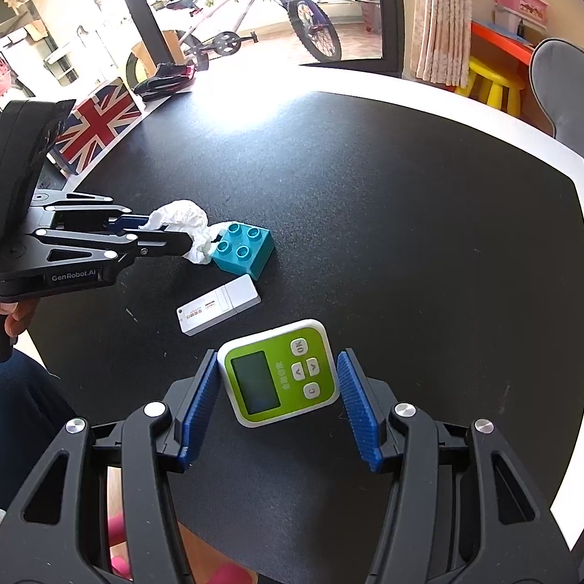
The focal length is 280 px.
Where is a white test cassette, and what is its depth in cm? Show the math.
Location: (218, 309)
Edges: (210, 292), (224, 320)
Span in the image = √((224 − 210)² + (320 − 292)²) = 31 px
True span ≈ 2.1 cm
Depth = focal length × true span ÷ span in the image = 280 × 2.1 ÷ 31 = 19.0 cm
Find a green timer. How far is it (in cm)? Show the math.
Location: (278, 373)
Edges: (226, 389), (333, 358)
Span in the image = √((333 − 226)² + (389 − 358)²) = 111 px
True span ≈ 4.7 cm
Depth = focal length × true span ÷ span in the image = 280 × 4.7 ÷ 111 = 11.9 cm
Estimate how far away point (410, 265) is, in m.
0.17
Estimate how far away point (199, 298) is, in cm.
18.5
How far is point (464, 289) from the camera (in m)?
0.16
